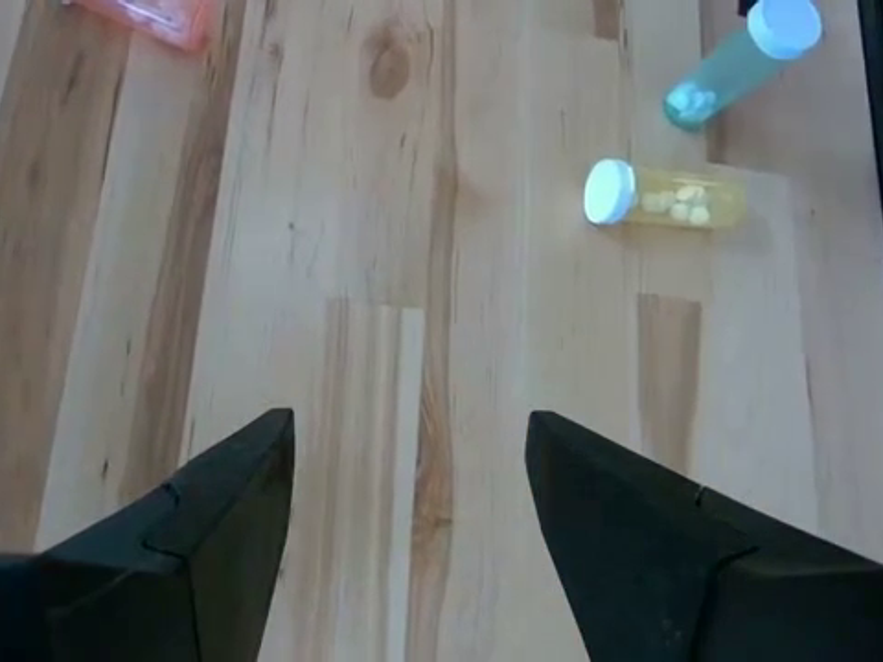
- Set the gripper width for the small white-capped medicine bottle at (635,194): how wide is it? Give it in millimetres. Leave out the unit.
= 22
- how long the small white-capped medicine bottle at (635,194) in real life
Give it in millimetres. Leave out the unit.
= 69
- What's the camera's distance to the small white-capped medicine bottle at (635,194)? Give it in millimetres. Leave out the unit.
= 242
